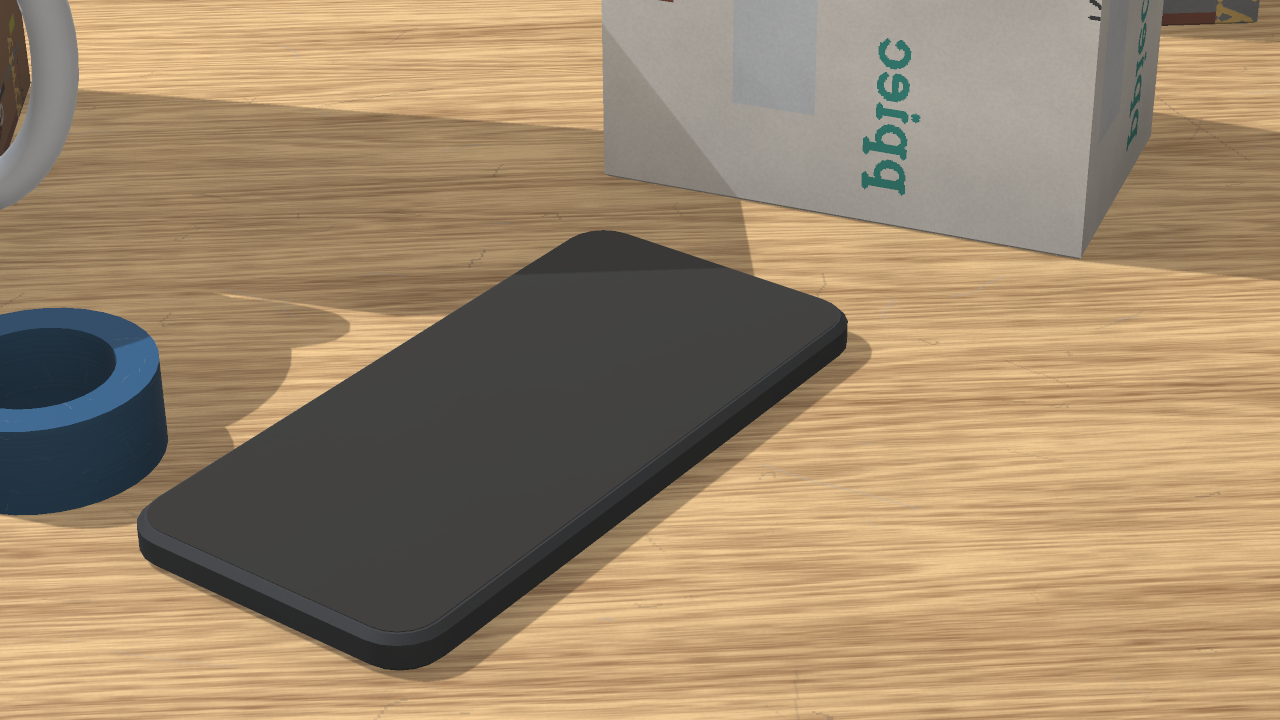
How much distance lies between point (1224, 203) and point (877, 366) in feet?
0.375

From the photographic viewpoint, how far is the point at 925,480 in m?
0.541

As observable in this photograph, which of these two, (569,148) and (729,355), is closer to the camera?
(729,355)

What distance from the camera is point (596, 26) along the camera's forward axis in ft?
2.413

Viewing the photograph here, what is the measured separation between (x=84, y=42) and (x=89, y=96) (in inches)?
1.38

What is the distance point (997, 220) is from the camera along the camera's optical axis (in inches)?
24.48

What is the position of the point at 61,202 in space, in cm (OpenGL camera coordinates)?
(-13.7, 3.7, -64.8)

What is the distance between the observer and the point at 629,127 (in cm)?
64.8

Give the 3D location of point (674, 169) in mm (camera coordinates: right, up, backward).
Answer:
(8, 45, -649)

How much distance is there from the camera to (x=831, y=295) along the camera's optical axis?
1.988ft

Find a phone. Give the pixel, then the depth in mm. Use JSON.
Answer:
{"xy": [490, 446], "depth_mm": 537}

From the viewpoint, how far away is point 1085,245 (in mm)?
621

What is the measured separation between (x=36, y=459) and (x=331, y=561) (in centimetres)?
6.6

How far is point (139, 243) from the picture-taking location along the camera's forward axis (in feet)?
2.067

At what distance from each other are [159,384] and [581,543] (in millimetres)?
95

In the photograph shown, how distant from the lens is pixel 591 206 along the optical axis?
644mm

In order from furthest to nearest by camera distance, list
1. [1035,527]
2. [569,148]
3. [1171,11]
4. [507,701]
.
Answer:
[1171,11] → [569,148] → [1035,527] → [507,701]

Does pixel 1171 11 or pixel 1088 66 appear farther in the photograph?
pixel 1171 11
